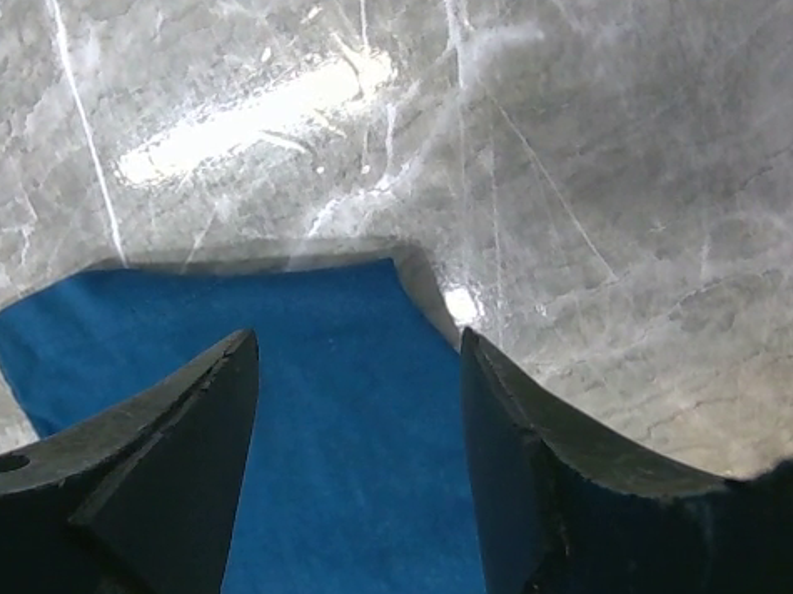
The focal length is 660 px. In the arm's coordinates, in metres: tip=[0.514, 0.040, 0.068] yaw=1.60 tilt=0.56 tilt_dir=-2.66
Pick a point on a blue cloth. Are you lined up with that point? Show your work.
Blue cloth: at (353, 559)
Spot straight below the gripper: (402, 276)
Error right in the image ≈ -0.019 m
Error up in the image ≈ -0.116 m
Image right, in the arm's axes = (cos(yaw), sin(yaw)) = (cos(1.60), sin(1.60)) = (-0.029, 1.000)
Image up, in the arm's axes = (-sin(yaw), cos(yaw)) = (-1.000, -0.029)
Move = error right × image right + error up × image up = -0.019 × (-0.029, 1.000) + (-0.116) × (-1.000, -0.029) = (0.117, -0.016) m
Goal = tip + move = (0.514, 0.040) + (0.117, -0.016) = (0.631, 0.024) m
Distance to move = √(0.117² + (-0.016)²) = 0.118 m
Lined up (within 0.02 m)? 0.118 ≥ 0.02, so no
